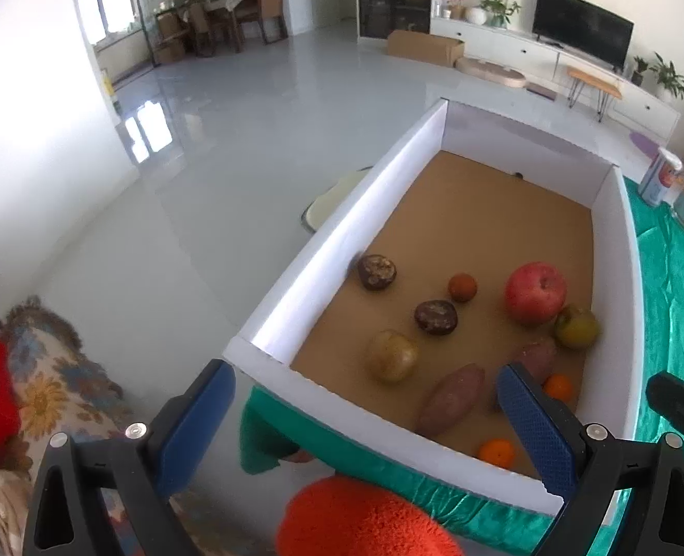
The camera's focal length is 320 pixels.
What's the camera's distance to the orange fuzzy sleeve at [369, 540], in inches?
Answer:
The camera sees the orange fuzzy sleeve at [369, 540] at a depth of 7.2 in.
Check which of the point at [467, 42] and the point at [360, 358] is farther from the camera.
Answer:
Seen from the camera, of the point at [467, 42] and the point at [360, 358] the further one is the point at [467, 42].
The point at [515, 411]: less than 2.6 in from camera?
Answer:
Nope.
